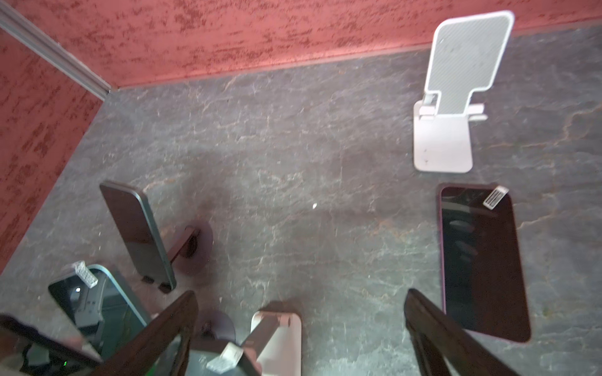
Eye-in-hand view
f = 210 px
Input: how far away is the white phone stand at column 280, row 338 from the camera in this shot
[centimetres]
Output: 26.0
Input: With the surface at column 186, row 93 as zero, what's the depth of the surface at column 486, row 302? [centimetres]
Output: -29.7
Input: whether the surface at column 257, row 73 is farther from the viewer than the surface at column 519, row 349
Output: yes
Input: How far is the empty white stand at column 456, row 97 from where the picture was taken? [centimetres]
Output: 25.1
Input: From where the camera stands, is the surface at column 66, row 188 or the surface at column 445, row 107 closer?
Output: surface at column 445, row 107
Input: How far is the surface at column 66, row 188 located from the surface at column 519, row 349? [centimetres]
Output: 83.0
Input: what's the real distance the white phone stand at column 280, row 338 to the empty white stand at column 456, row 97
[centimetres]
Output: 34.6
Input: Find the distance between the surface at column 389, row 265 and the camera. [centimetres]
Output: 25.8
